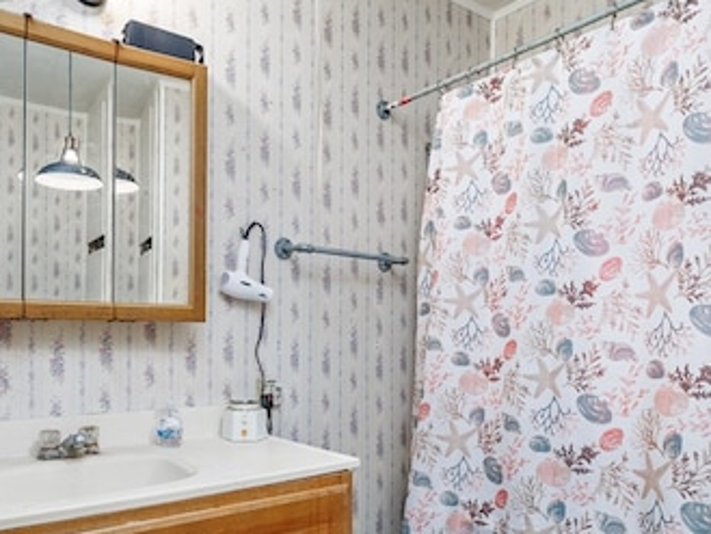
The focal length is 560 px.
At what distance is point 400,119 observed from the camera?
227cm

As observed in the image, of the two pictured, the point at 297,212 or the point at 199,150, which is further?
the point at 297,212

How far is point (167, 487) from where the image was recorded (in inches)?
40.3

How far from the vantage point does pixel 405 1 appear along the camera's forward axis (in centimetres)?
230

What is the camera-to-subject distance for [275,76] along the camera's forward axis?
1.89 m

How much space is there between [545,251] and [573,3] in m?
1.17

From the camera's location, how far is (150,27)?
155cm

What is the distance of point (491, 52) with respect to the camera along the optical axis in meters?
2.63

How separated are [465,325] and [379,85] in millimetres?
956

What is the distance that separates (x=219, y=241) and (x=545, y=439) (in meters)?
1.12

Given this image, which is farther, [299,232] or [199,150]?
[299,232]

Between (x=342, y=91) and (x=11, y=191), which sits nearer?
(x=11, y=191)

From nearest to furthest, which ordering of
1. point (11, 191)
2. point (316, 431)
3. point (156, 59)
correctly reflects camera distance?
point (11, 191)
point (156, 59)
point (316, 431)

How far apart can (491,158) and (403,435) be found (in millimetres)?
1039

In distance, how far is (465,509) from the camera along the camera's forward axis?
1.76m

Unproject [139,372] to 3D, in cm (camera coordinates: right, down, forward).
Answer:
(-61, 30, 149)

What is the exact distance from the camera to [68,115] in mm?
1410

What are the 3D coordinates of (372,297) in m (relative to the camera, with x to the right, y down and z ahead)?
(0.05, 0.12, 2.11)

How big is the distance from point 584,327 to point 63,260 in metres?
1.39

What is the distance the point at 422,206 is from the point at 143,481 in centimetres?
149

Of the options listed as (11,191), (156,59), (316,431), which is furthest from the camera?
(316,431)

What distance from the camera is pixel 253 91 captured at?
1.83 metres

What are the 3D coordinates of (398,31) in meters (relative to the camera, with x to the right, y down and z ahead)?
(0.14, -0.86, 2.27)
